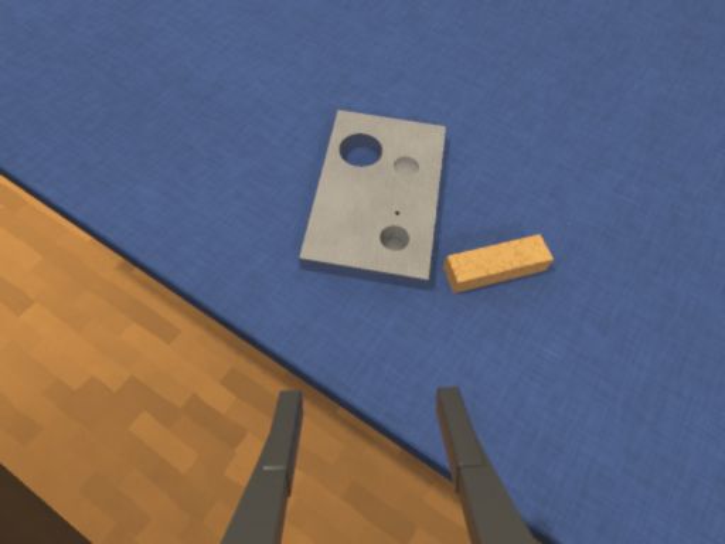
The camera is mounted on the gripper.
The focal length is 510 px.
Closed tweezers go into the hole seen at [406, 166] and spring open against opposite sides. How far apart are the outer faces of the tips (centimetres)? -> 2.4
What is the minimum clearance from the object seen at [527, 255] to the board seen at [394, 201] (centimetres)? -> 1.3
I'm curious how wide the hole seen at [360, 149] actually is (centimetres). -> 4.2
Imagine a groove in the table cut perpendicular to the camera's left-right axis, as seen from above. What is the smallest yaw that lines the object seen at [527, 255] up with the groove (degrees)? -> 69
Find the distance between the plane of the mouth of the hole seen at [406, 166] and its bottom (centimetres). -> 0.6
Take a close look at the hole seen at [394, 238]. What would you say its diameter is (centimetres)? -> 2.6
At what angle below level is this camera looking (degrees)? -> 61
